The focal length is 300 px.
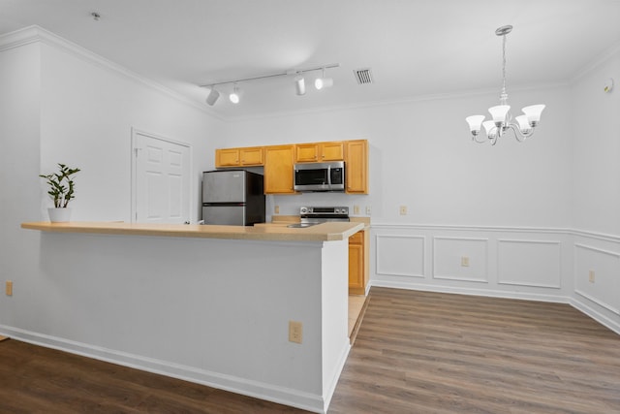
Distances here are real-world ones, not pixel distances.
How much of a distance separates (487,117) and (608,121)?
119 centimetres

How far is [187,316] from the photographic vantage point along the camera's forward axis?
77.5 inches

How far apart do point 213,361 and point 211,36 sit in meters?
2.58

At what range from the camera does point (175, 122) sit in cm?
393

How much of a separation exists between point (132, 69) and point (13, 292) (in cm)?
241

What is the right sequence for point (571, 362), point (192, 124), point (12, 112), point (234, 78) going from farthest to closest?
point (192, 124)
point (234, 78)
point (12, 112)
point (571, 362)

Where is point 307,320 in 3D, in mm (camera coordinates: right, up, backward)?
(-14, -642, -1688)

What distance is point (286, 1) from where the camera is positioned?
2156 millimetres

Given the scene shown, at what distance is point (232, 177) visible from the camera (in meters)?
4.21

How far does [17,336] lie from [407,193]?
437 cm

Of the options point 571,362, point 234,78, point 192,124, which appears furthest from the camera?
point 192,124

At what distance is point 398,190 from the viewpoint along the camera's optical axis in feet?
13.7

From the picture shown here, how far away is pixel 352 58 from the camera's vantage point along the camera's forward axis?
299 centimetres

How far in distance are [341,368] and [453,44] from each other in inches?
114

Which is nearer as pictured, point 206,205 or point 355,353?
point 355,353

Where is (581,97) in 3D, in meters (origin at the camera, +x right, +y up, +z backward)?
(3.03, 1.22, -3.32)

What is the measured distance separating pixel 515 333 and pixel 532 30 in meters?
2.63

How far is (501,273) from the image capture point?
3.77 meters

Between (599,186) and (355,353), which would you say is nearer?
(355,353)

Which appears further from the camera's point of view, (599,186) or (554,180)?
(554,180)

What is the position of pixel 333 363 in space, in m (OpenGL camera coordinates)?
(0.15, -1.01, -1.94)

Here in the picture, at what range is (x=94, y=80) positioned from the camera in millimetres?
2932

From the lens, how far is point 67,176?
255 cm
